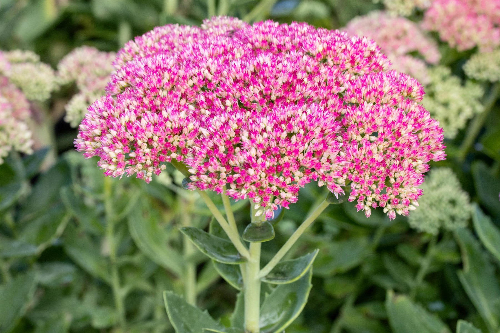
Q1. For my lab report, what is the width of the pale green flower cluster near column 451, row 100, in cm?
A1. approx. 3.9 centimetres

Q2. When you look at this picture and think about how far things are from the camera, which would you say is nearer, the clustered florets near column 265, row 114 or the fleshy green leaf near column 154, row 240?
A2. the clustered florets

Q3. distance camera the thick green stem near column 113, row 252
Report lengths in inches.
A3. approx. 16.7 inches

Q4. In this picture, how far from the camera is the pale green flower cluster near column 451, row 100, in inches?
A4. approx. 16.7 inches

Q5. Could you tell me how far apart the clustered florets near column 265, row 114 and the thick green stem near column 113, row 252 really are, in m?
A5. approx. 0.181 metres

